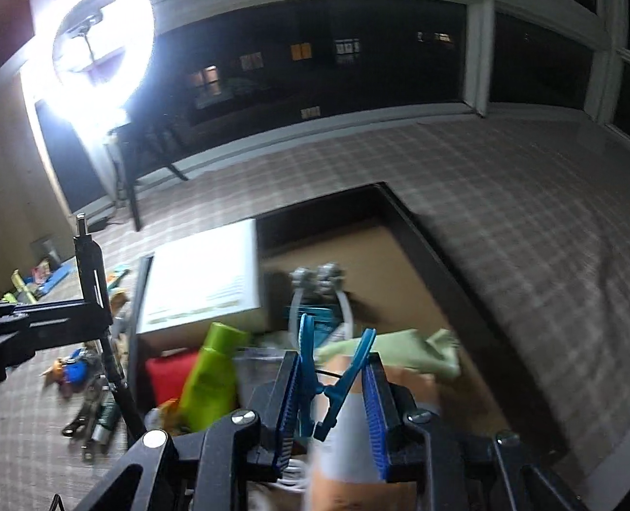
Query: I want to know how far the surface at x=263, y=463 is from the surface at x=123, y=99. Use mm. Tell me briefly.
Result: Approximately 543 mm.
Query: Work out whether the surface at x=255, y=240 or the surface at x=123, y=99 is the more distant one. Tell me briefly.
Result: I'd go with the surface at x=123, y=99.
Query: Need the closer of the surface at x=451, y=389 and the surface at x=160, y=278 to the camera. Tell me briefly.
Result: I'd say the surface at x=451, y=389.
